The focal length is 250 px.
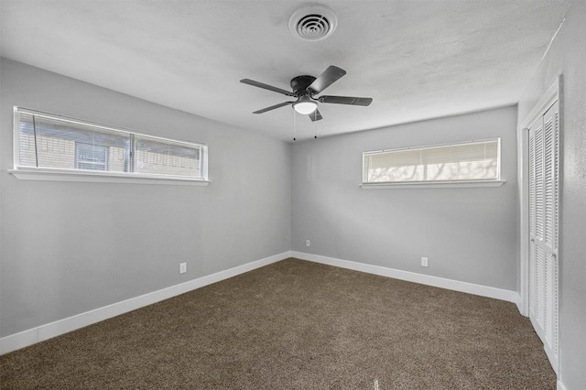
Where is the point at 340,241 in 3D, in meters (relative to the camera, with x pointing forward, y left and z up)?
(4.59, -0.86, -0.85)

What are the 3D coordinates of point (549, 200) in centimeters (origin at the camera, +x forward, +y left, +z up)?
(201, -206, -5)

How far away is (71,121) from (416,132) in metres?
4.26

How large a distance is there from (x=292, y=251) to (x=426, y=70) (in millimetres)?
3949

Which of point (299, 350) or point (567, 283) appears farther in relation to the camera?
point (299, 350)

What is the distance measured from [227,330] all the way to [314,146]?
3.50m

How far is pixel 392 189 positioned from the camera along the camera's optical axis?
4027mm

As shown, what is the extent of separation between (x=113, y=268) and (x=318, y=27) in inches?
120

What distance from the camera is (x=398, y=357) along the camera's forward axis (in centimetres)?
204

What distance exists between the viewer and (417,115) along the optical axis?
3.48 m

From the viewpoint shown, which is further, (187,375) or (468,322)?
(468,322)

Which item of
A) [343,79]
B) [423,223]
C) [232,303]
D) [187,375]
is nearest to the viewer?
[187,375]

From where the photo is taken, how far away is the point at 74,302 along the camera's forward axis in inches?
96.8

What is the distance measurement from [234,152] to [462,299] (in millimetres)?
3804

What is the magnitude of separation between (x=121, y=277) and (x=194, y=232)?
0.99 meters

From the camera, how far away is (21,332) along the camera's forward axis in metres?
2.15

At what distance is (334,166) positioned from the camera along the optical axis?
4.66m

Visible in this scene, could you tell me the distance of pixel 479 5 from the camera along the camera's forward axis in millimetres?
1464

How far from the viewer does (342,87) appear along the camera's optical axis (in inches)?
103

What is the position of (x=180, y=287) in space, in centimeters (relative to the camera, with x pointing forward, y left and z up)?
(336, 150, -123)

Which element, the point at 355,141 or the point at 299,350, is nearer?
the point at 299,350

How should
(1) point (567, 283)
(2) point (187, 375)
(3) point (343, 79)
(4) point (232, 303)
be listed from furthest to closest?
1. (4) point (232, 303)
2. (3) point (343, 79)
3. (2) point (187, 375)
4. (1) point (567, 283)

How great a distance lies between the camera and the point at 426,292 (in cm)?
338
